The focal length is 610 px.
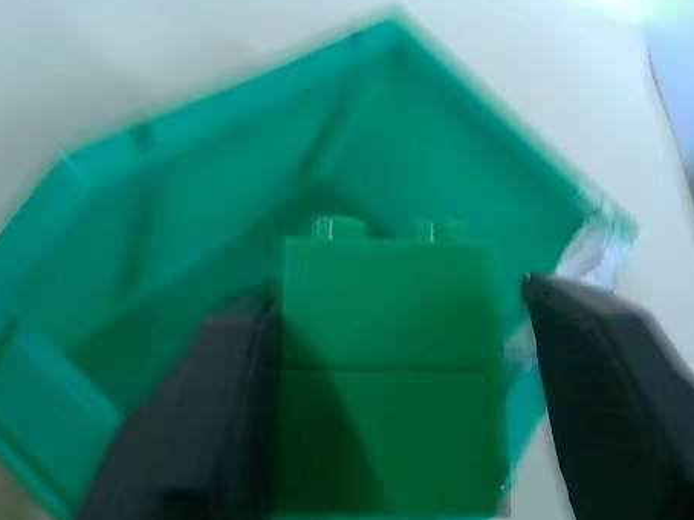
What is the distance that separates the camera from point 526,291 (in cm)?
9.9

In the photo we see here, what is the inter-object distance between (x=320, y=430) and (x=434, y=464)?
18mm

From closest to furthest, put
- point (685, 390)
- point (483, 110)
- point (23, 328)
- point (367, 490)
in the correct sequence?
1. point (685, 390)
2. point (367, 490)
3. point (23, 328)
4. point (483, 110)

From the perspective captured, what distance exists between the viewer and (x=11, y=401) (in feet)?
0.41

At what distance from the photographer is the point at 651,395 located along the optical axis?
0.06m

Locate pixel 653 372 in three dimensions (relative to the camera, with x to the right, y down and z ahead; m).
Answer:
(0.034, 0.012, 0.065)

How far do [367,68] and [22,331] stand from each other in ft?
0.45

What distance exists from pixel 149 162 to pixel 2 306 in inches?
1.71

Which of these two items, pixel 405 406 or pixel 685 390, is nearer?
pixel 685 390

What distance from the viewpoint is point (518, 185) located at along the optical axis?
0.23 m

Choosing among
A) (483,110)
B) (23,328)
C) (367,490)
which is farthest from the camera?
(483,110)

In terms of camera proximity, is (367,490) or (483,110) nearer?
(367,490)

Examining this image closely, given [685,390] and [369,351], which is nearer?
[685,390]

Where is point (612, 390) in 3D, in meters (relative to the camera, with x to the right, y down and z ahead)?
(0.030, 0.015, 0.067)

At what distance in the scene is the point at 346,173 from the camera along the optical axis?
251 mm

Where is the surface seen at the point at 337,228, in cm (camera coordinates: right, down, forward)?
(-0.2, -0.6, 10.8)

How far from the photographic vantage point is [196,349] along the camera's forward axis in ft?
0.24

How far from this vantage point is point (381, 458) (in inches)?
3.43

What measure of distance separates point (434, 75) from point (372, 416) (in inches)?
6.36

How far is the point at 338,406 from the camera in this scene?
0.09 metres

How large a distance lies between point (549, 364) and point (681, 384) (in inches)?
1.06

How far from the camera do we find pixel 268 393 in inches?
3.13

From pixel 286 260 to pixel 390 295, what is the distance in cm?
1.7
